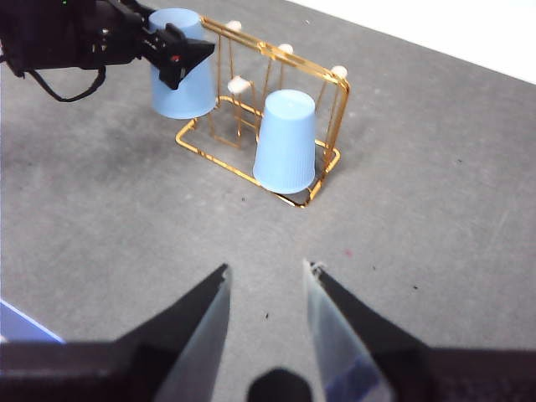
the blue cup at [283, 169] real-world length:
0.126 meters
the blue cup at [283, 169] physical width:
0.065 meters
the blue cup at [283, 169] z-depth:
0.453 meters
